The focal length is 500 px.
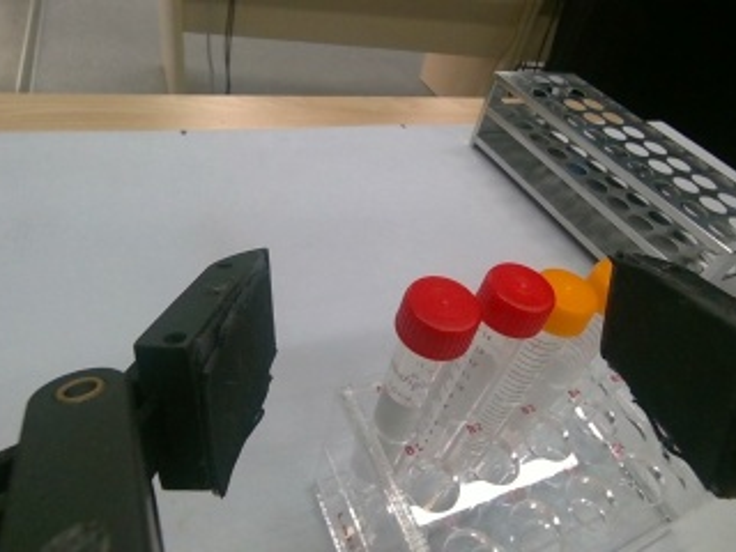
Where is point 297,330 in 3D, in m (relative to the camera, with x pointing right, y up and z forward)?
(-0.038, -0.030, 0.277)

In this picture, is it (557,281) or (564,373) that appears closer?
(557,281)

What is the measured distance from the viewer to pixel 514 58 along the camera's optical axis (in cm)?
178.6

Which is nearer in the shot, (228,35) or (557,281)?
(557,281)

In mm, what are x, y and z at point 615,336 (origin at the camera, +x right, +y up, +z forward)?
(50, -12, 98)

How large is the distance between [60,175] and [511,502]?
330 mm

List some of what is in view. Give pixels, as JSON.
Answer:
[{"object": "clear rack", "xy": [543, 484]}]

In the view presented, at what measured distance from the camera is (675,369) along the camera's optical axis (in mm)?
80

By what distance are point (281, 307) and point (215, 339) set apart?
0.708 feet

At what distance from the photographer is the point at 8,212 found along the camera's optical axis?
297 millimetres

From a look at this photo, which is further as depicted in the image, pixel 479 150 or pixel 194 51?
pixel 194 51

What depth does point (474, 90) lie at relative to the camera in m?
2.002

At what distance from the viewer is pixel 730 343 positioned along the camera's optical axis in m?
0.069

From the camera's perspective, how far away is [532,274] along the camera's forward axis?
14.3cm

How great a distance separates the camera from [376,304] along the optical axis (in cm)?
30.2

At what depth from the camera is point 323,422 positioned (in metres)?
0.239

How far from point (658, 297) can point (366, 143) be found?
380mm

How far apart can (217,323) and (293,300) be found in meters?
0.219
